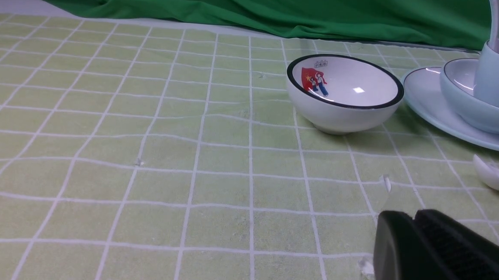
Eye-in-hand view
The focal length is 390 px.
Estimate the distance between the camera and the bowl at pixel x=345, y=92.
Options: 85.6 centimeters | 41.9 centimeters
41.9 centimeters
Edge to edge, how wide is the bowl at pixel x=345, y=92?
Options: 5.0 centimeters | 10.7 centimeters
10.7 centimeters
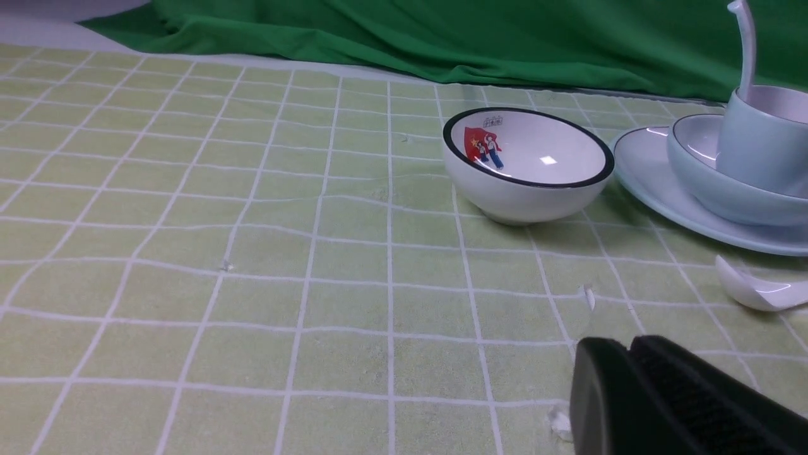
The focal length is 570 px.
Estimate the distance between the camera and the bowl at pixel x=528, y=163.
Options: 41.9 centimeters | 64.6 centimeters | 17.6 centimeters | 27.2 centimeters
41.9 centimeters
